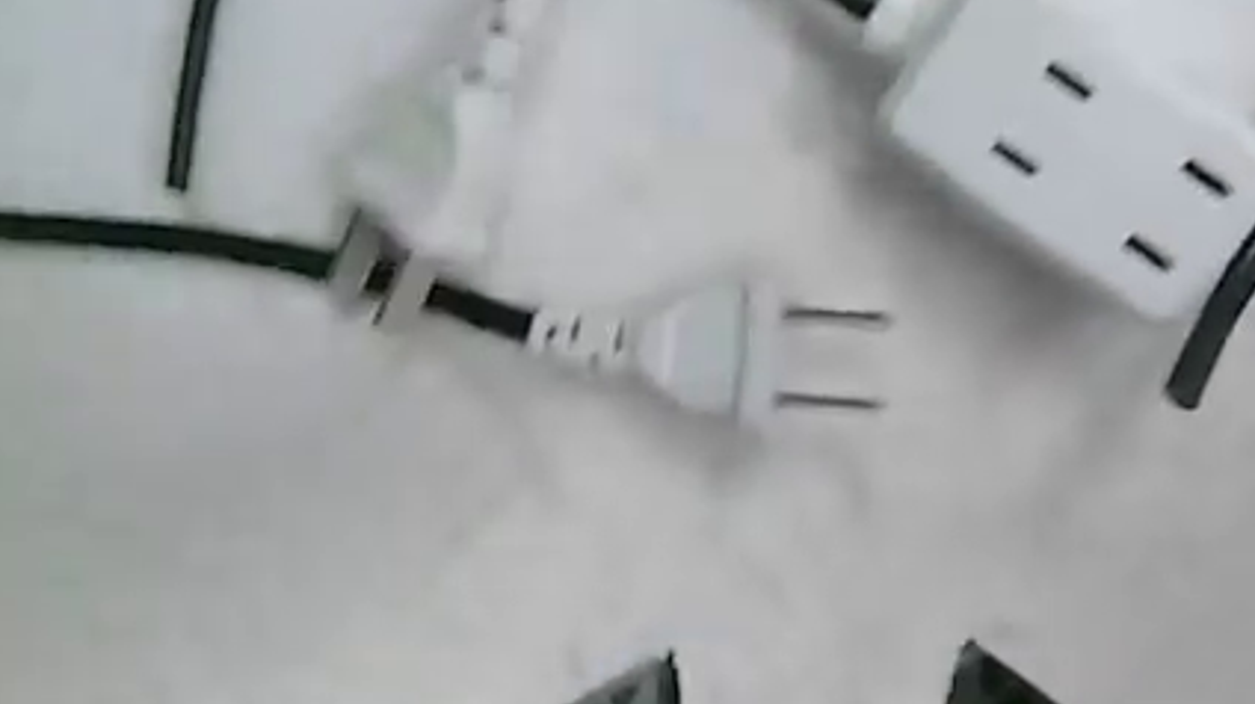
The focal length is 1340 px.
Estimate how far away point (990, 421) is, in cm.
18.5
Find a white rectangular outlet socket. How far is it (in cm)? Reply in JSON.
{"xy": [1129, 181], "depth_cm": 16.5}
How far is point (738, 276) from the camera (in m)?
0.182
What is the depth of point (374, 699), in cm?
20.7
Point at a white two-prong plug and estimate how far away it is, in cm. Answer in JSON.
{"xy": [702, 344], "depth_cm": 18.0}
